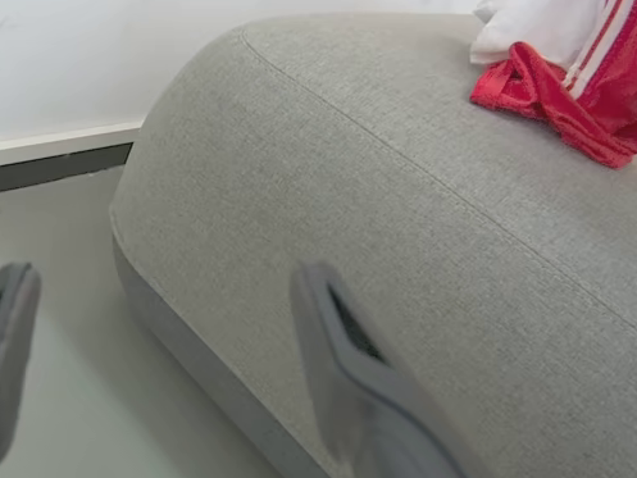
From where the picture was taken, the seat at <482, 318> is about forty-one centimetres away.
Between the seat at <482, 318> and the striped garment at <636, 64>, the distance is nineteen centimetres.
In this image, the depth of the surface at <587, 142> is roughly forty-eight centimetres.
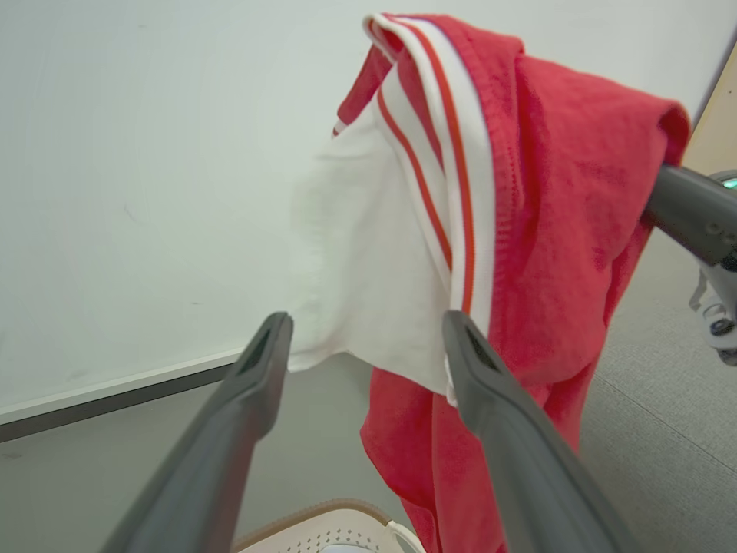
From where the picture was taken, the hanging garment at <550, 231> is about twelve centimetres away.
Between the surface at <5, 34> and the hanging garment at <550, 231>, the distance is fifty-nine centimetres.
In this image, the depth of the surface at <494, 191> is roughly twelve centimetres.
